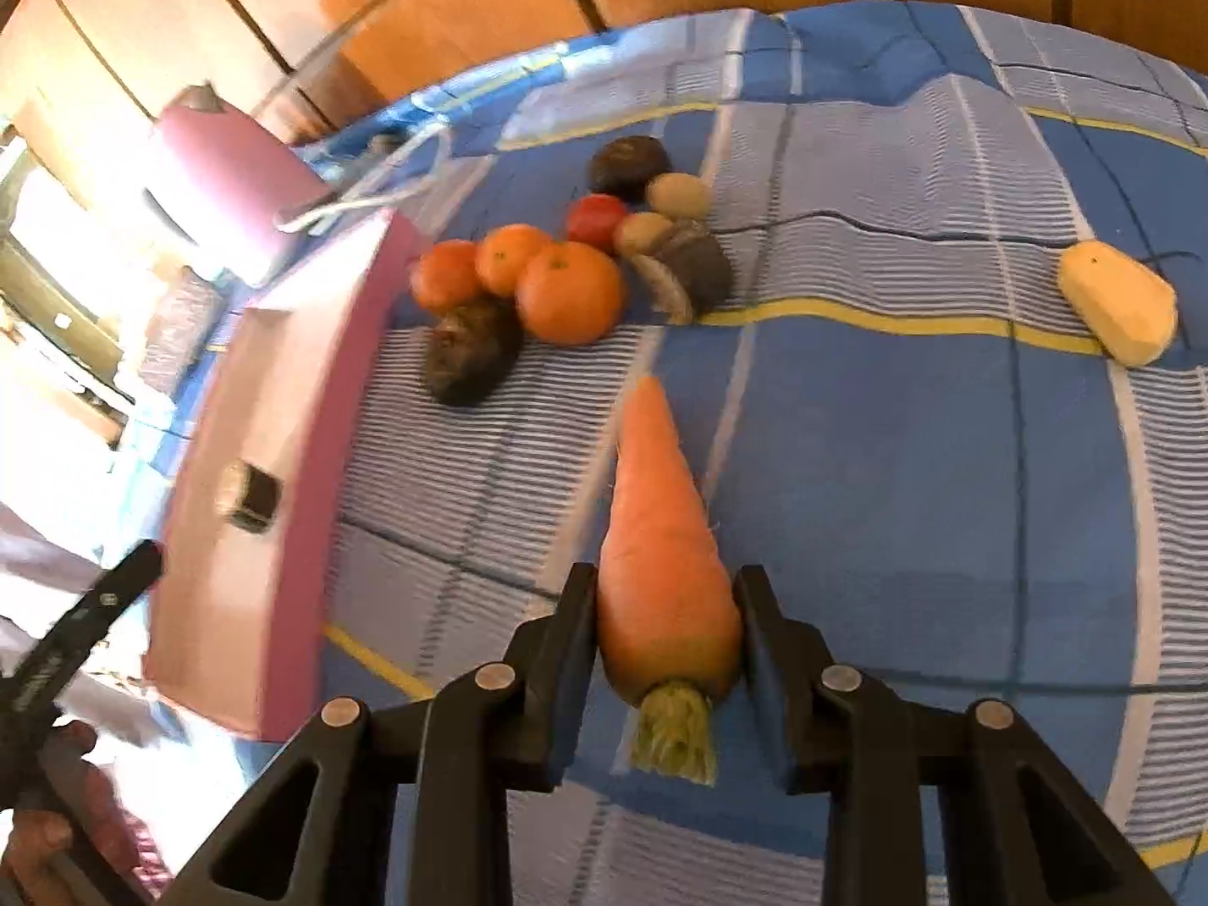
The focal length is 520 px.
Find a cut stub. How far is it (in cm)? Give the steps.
Position in the image: (688, 274)
Edges: (665, 237), (709, 311)
Apparent size = sqrt((709 - 665)^2 + (311 - 237)^2) = 86 px
Physical size: about 3.1 cm
Depth = focal length * physical size / apparent size = 520 * 3.1 / 86 = 18.7 cm
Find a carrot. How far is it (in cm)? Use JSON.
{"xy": [670, 626], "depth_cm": 9.7}
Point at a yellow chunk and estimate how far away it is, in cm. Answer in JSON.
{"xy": [1098, 267], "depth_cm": 11.9}
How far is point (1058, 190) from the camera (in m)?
0.150
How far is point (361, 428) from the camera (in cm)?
22.4
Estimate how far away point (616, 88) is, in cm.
29.7
